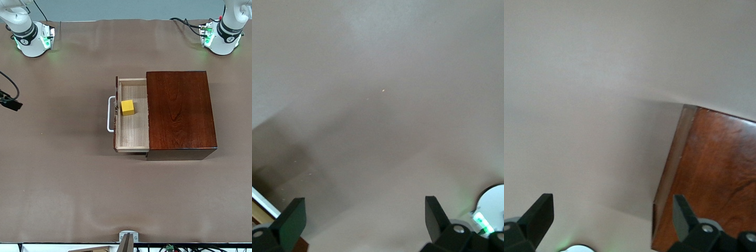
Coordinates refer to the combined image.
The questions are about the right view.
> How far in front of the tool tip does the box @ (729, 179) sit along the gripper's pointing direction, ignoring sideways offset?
25.3 cm
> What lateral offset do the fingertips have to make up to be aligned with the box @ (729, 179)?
right by 22.6 cm
